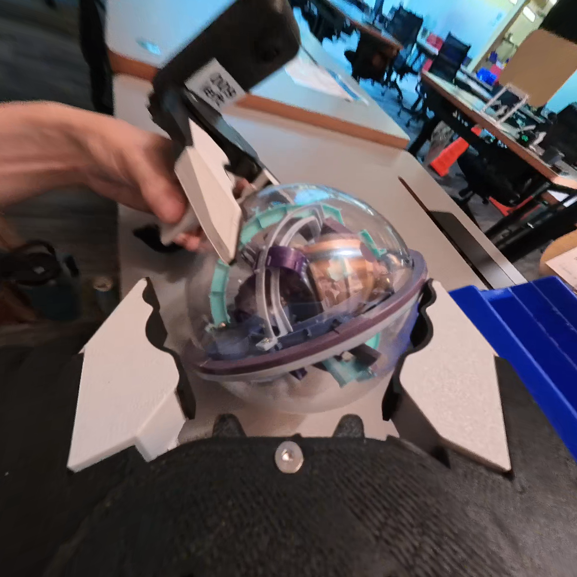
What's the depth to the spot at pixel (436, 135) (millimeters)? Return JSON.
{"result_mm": 2228}

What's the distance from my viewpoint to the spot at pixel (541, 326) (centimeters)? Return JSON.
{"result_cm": 34.7}

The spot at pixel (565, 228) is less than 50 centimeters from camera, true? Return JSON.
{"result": false}

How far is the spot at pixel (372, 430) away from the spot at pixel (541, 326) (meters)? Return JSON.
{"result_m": 0.316}

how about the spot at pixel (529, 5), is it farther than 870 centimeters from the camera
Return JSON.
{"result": false}

